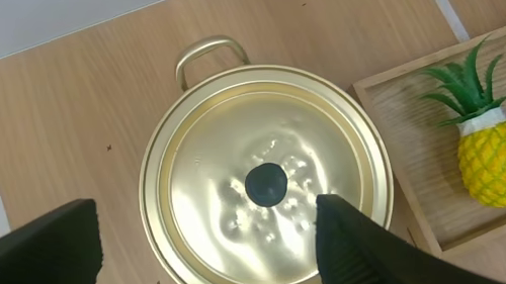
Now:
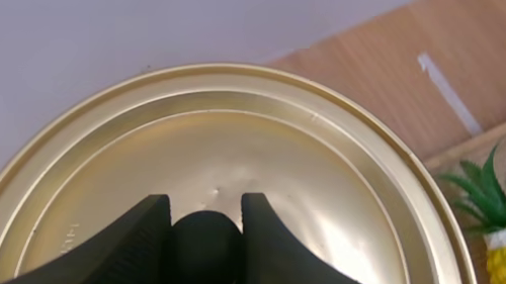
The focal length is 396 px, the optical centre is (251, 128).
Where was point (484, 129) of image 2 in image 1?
[472, 37]
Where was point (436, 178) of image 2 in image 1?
[420, 74]
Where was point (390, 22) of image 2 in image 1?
out of view
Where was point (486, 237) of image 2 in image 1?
[460, 124]
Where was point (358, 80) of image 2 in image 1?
out of view
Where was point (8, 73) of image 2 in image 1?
out of view
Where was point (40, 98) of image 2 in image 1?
out of view
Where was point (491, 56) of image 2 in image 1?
out of view
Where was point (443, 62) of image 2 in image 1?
out of view
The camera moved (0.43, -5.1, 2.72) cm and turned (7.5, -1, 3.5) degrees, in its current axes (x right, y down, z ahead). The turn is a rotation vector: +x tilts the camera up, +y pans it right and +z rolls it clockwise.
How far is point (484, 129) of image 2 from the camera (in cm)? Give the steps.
In image 1: (472, 37)
Lens distortion: small
With the camera's turn undone = (472, 37) rotated by (-7.5, 1, -3.5) degrees = (472, 76)
Parallax in y = 76 − 129 = -53 px
Pixels from centre = 76 − 128 = -52 px
Depth = (focal length × move down − pixels from centre × move ahead) / parallax = (396 × (-5.1) − (-52) × 2.72) / (-53) = (-2019.6 − (-141.44)) / (-53) = -1878.16 / (-53) = 35.4 cm
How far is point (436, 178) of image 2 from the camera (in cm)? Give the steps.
In image 1: (420, 74)
Lens distortion: small
With the camera's turn undone = (420, 74) rotated by (-7.5, 1, -3.5) degrees = (424, 116)
Parallax in y = 116 − 178 = -62 px
Pixels from centre = 116 − 128 = -12 px
Depth = (focal length × move down − pixels from centre × move ahead) / parallax = (396 × (-5.1) − (-12) × 2.72) / (-62) = (-2019.6 − (-32.64)) / (-62) = -1986.96 / (-62) = 32.0 cm
